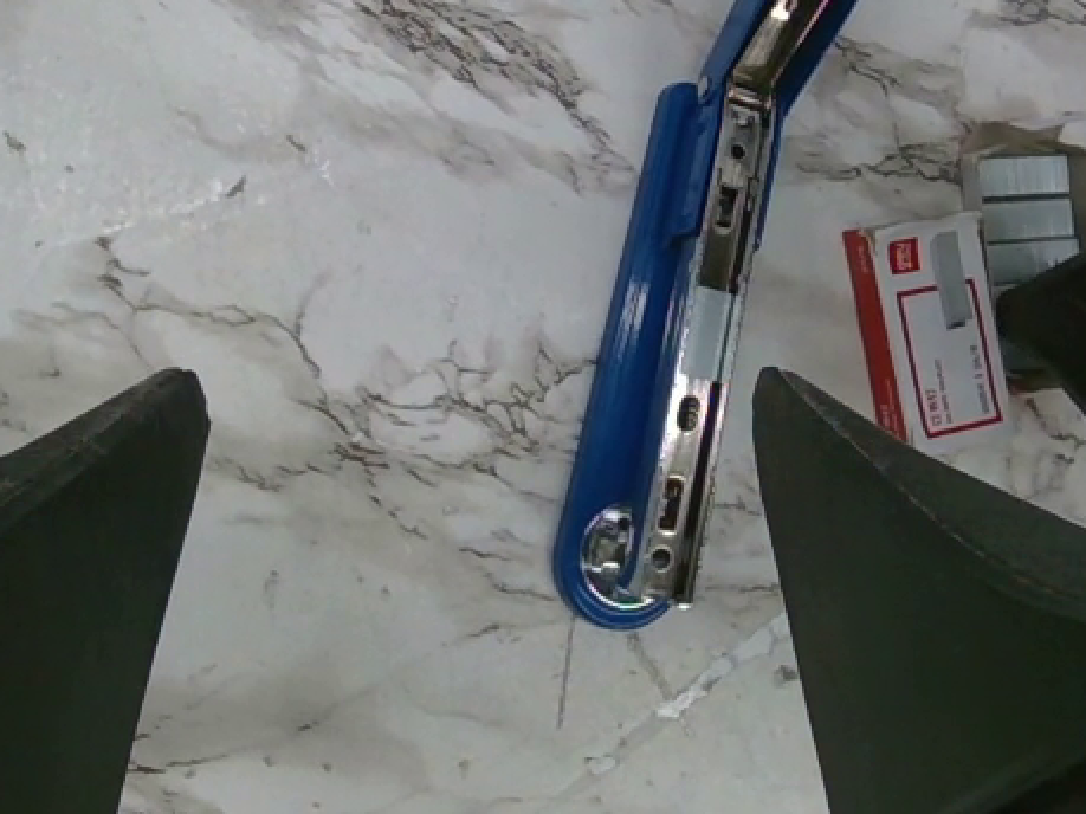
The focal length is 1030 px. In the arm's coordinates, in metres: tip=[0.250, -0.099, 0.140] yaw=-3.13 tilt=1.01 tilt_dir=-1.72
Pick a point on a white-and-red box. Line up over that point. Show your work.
White-and-red box: at (916, 261)
Where the gripper would land: (374, 388)
Gap right in the picture: about 0.154 m
Gap up in the picture: about 0.035 m
Picture right, in the arm's axes = (cos(yaw), sin(yaw)) = (cos(-3.13), sin(-3.13)) = (-1.000, -0.012)
Picture up, in the arm's axes = (-sin(yaw), cos(yaw)) = (0.012, -1.000)
Move = gap right * picture right + gap up * picture up = 0.154 * (-1.000, -0.012) + 0.035 * (0.012, -1.000) = (-0.154, -0.037) m
New position = tip + move = (0.250, -0.099) + (-0.154, -0.037) = (0.096, -0.136) m
Distance to move = sqrt((-0.154)^2 + (-0.037)^2) = 0.158 m
Lined up already (within 0.02 m)? 0.158 >= 0.02, so no
